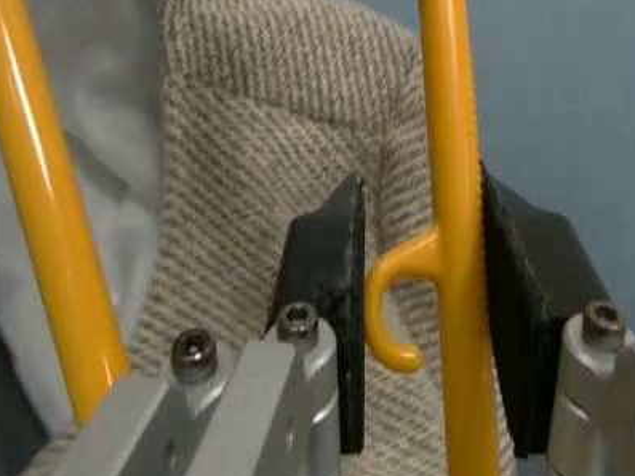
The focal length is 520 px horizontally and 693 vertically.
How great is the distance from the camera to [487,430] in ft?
0.403

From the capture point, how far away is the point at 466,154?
12.6cm

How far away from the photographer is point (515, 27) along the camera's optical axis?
522 millimetres

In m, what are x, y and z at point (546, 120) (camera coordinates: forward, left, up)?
(0.533, -0.245, 0.095)

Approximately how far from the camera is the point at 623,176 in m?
0.511

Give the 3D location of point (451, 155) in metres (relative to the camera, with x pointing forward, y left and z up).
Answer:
(0.126, -0.033, 0.015)

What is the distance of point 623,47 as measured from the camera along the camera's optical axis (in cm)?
47.8

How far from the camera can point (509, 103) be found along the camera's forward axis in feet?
1.792

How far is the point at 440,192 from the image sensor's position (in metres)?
0.127

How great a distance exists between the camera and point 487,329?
0.404ft

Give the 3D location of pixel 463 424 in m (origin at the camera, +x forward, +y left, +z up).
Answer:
(0.124, -0.035, -0.034)

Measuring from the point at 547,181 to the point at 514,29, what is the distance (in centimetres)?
12.9

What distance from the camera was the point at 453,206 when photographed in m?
0.125
